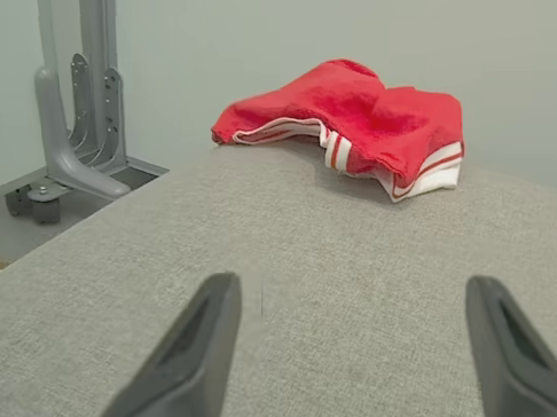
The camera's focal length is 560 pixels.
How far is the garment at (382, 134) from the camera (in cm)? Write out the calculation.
True size ~ 18.9 cm
Edge pixels: (263, 95), (461, 160)
Apparent size = sqrt((461 - 263)**2 + (160 - 95)**2) = 208 px
Distance from the camera = focal length * true size / apparent size = 560 * 18.9 / 208 = 50.9 cm
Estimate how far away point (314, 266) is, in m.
0.34
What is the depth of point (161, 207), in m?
0.39
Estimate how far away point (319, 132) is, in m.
0.48
